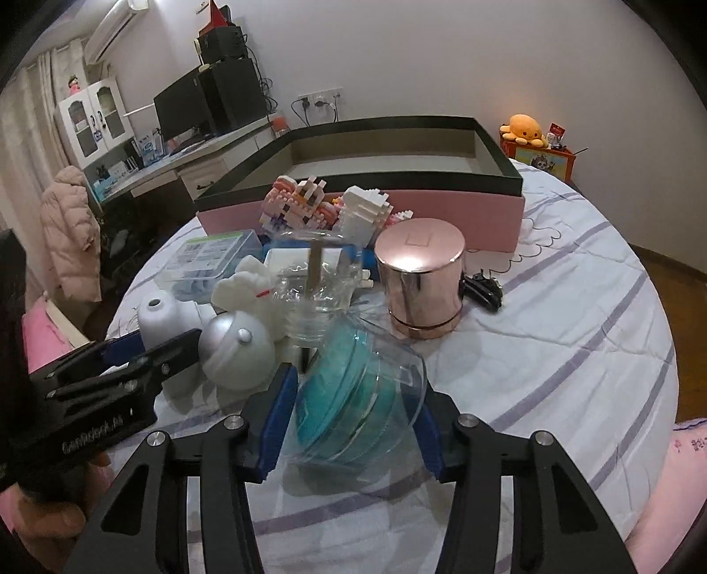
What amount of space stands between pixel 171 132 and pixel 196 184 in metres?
0.72

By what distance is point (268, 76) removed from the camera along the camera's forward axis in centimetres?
101.9

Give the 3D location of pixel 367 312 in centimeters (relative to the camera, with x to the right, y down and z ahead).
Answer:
(1.2, 0.6, 16.4)

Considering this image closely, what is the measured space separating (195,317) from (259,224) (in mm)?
113

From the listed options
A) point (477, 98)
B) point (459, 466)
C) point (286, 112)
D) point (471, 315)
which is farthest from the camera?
point (286, 112)

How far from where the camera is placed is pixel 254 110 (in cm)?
104.2

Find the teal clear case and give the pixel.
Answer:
(358, 393)

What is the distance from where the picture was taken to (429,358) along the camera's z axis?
135 mm

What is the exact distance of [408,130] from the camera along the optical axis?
12.62 inches

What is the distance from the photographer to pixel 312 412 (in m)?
0.09

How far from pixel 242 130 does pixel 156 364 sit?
1236mm

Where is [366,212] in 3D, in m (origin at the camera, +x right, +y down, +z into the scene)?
(0.011, -0.056, 0.161)

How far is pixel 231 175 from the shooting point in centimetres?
26.5

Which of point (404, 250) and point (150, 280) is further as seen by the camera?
point (150, 280)

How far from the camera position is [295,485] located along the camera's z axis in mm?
101

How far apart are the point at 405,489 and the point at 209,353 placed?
11.1 cm

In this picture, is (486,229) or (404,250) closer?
(404,250)

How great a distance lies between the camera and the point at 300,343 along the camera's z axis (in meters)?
0.12
